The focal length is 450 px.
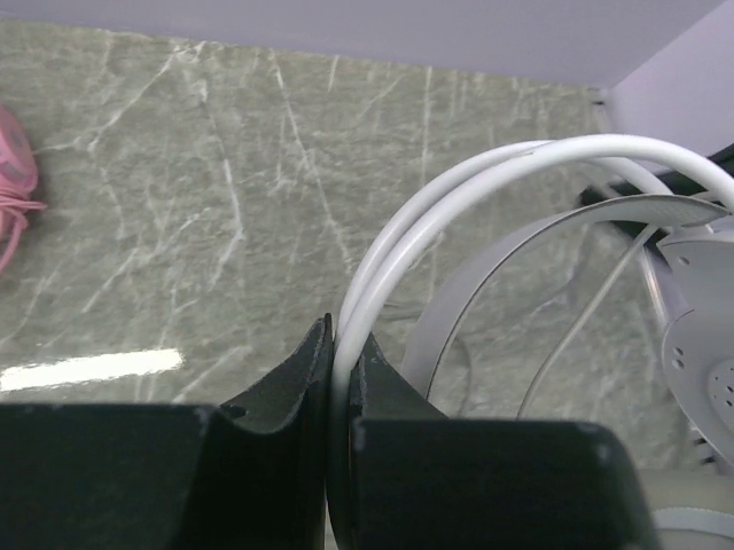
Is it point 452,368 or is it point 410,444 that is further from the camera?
point 452,368

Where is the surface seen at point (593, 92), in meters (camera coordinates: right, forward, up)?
(0.417, 0.813, 0.339)

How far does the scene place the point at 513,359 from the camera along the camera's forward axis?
60.4cm

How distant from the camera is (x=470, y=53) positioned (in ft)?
2.237

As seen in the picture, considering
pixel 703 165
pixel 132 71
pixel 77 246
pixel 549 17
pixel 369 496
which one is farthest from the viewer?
pixel 549 17

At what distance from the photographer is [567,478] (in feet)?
0.102

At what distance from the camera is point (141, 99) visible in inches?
20.47

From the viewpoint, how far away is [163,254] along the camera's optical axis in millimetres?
485

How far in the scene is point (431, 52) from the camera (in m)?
0.668

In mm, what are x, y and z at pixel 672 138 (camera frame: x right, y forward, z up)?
(516, 745, 235)

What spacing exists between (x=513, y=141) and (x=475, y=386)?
39.1 centimetres

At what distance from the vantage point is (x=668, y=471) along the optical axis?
25.45 inches

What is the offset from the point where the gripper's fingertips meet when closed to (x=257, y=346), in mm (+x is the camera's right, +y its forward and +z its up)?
(-113, 345, -58)

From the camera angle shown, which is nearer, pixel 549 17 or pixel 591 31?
pixel 549 17

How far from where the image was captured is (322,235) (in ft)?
1.820

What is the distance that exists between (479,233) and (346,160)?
0.213 m

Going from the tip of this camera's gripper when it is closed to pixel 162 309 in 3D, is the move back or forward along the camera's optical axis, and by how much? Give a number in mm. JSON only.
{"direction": "forward", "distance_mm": 321}

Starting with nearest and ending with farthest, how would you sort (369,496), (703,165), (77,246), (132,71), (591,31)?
1. (369,496)
2. (703,165)
3. (77,246)
4. (132,71)
5. (591,31)

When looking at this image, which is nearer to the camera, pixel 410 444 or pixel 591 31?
pixel 410 444

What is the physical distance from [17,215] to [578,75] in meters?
0.839

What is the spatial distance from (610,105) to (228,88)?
68.7 cm

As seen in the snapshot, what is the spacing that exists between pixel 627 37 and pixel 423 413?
852 mm

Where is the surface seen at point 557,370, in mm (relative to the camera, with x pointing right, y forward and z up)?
(269, 625, -130)

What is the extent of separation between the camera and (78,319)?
1.449ft

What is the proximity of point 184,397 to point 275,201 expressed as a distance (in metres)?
0.245

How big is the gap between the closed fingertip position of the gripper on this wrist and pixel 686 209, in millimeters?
122

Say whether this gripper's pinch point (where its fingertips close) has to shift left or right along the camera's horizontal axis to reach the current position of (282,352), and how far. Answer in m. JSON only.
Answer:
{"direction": "left", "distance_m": 0.087}
